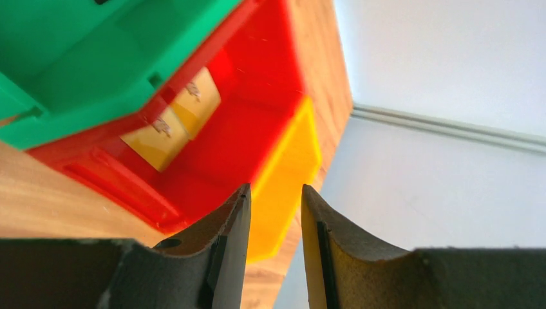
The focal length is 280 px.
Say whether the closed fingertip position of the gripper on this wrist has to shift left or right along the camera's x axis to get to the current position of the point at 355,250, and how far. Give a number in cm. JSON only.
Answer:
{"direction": "right", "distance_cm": 2.1}

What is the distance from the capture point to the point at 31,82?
15.0 centimetres

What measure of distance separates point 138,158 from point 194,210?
60mm

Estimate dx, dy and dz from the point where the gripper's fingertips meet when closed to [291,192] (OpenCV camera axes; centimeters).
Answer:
(1.9, 2.7, 19.8)

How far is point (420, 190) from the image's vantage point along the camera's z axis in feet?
2.099

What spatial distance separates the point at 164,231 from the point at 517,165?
0.714 meters

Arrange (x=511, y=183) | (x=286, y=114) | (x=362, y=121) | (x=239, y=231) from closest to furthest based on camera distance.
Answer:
(x=239, y=231) → (x=286, y=114) → (x=511, y=183) → (x=362, y=121)

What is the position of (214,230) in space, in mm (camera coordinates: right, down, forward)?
(-20, 22, 85)

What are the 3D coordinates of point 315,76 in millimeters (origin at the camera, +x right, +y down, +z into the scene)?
(64, -138, 473)

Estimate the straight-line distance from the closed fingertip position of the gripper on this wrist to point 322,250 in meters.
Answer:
0.074

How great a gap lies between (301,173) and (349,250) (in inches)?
11.43

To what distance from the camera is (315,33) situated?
0.432 metres

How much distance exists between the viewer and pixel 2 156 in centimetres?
15.0

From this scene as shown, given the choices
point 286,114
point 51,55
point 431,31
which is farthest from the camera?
point 431,31

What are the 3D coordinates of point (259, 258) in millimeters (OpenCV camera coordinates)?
(-21, 114, 313)

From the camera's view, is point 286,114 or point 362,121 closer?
point 286,114

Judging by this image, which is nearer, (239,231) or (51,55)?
(239,231)

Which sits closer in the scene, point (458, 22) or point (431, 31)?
point (458, 22)

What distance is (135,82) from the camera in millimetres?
123

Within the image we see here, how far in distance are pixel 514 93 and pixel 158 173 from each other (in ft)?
2.031

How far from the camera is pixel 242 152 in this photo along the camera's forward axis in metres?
0.247

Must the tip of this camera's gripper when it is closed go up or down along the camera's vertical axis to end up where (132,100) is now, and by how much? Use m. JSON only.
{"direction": "up", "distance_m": 0.043}

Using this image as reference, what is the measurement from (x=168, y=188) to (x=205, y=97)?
0.297 feet

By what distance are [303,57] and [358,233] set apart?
37.5 cm

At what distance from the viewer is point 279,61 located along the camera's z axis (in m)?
0.250

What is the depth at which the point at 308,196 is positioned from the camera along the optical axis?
0.404ft

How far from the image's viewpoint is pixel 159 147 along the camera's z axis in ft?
0.765
